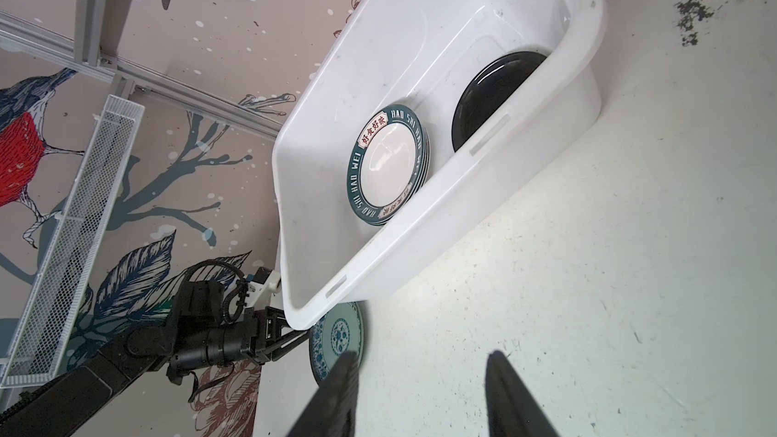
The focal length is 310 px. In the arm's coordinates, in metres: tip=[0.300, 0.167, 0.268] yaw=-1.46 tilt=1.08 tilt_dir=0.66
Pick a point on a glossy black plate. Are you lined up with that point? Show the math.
Glossy black plate: pixel (503, 75)
Where the gripper would land, going straight down: (625, 336)
Gap right in the picture ≈ -0.064 m
Gap up in the picture ≈ 0.282 m
Picture right, in the arm's axes = (cos(yaw), sin(yaw)) = (cos(-1.46), sin(-1.46)) = (0.111, -0.994)
Picture up, in the arm's axes = (-sin(yaw), cos(yaw)) = (0.994, 0.111)
Move = gap right × picture right + gap up × picture up = -0.064 × (0.111, -0.994) + 0.282 × (0.994, 0.111) = (0.273, 0.095) m
Goal = tip + move = (0.300, 0.167) + (0.273, 0.095) = (0.573, 0.262) m
Distance to move = √(0.273² + 0.095²) = 0.289 m
Lined up (within 0.02 m)? 0.289 ≥ 0.02, so no
